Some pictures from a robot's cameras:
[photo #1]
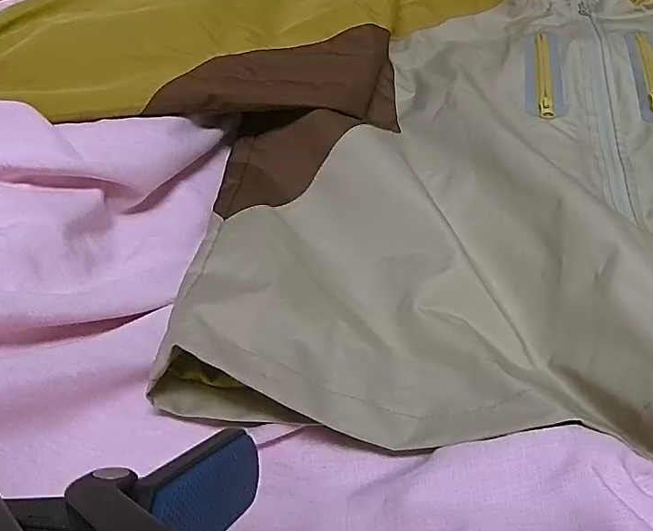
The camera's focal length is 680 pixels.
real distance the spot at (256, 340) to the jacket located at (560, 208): 0.175 metres
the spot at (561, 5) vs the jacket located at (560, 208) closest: the jacket located at (560, 208)
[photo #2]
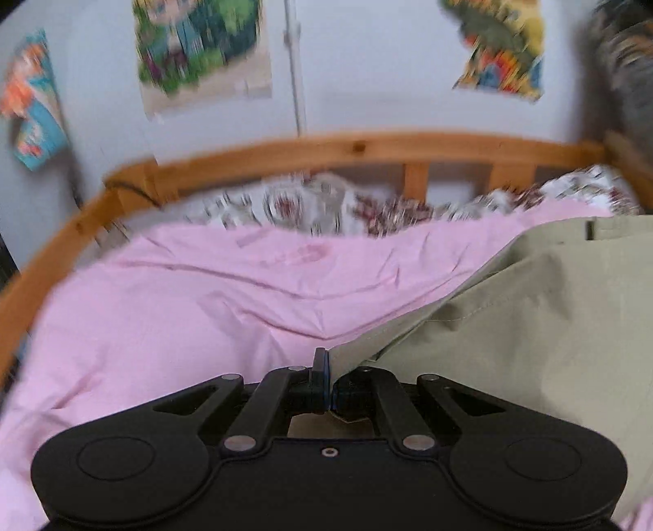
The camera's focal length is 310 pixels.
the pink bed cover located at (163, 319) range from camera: 0.265 metres
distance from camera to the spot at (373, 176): 0.551 metres
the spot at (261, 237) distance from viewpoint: 0.413 metres
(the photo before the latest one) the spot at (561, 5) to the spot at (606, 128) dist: 0.247 metres
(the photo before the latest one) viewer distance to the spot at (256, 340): 0.262 metres
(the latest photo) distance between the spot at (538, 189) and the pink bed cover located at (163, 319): 0.678 metres
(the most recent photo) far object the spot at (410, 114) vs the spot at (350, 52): the spot at (410, 114)
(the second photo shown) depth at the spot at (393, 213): 0.525 metres
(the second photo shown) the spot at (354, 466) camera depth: 0.054 metres
